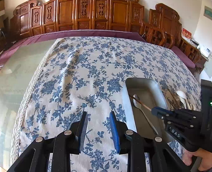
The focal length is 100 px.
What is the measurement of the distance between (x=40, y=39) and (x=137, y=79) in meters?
1.154

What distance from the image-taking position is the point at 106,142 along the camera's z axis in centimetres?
20.8

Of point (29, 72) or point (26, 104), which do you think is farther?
point (29, 72)

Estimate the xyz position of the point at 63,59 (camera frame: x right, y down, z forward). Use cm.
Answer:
(-19.9, -12.7, 41.0)

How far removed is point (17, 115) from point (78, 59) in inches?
13.64

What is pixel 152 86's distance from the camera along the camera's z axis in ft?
1.031

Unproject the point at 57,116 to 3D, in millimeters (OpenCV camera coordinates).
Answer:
(-133, 83, 235)

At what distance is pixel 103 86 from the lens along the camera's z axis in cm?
32.8

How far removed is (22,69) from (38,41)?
2.389ft

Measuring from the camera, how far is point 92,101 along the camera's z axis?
0.928 ft

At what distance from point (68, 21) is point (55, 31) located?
0.221 meters

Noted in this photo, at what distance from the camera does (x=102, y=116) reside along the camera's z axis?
0.840 feet

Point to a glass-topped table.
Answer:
(12, 80)

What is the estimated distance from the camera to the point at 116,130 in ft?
0.281

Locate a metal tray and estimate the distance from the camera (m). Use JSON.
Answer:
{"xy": [144, 86], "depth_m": 0.328}

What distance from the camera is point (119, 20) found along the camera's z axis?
3.509 feet

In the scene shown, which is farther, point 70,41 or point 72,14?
point 72,14

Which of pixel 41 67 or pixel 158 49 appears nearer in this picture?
pixel 41 67

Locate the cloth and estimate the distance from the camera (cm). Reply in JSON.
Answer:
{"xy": [83, 71], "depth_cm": 36.9}

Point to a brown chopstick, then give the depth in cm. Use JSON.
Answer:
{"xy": [145, 106], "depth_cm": 28.3}

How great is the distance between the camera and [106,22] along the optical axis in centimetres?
108.2
